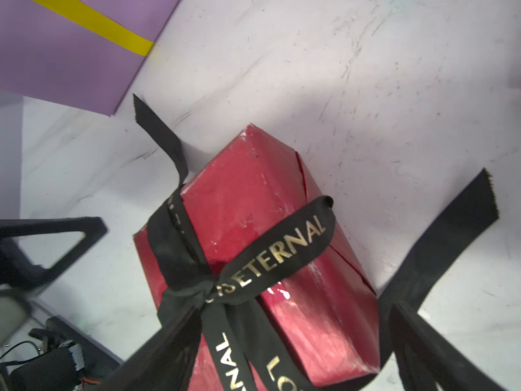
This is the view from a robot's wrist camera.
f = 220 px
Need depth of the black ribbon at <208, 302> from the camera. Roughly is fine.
13 cm from the camera.
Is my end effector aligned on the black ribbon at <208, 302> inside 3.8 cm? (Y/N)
N
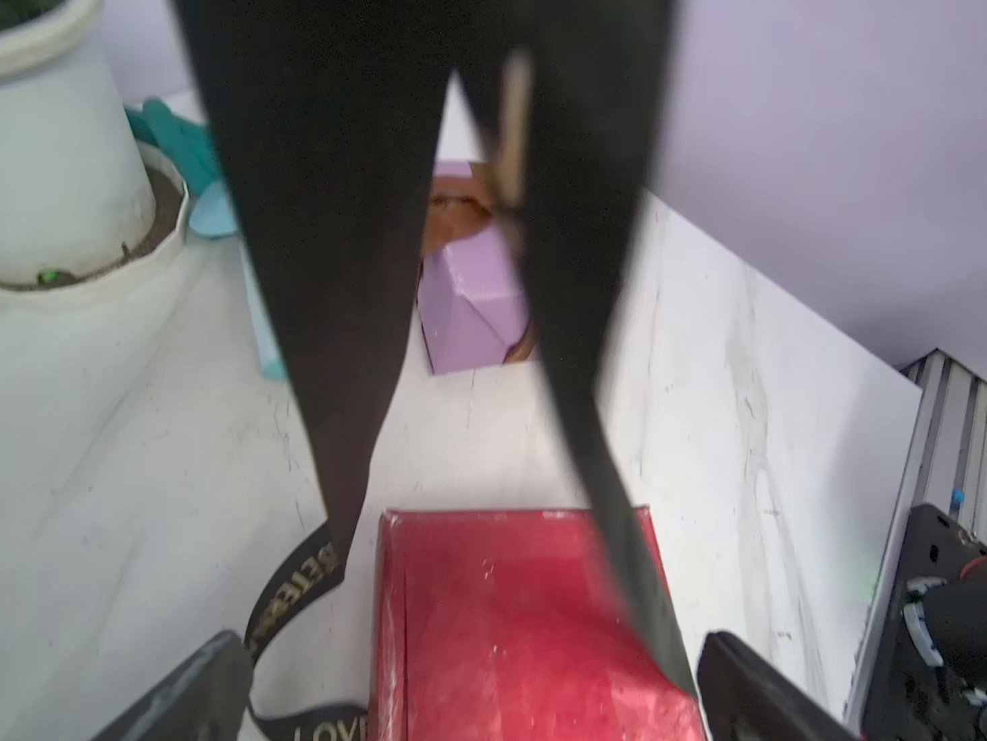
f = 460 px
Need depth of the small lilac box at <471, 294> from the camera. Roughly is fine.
28 cm from the camera.
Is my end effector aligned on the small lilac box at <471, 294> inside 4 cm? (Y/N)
Y
